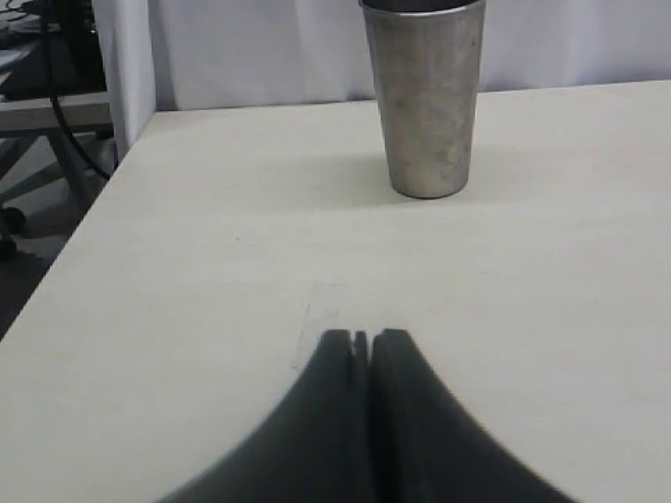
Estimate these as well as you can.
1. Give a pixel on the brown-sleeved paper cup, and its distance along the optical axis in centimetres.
Not in this picture.
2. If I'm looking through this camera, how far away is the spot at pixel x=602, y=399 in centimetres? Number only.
34.4
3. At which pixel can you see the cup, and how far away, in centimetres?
x=423, y=82, 45.1 cm
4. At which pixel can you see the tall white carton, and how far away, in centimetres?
No tall white carton in view.
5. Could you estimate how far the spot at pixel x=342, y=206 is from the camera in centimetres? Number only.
52.0
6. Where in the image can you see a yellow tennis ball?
Not in this picture.
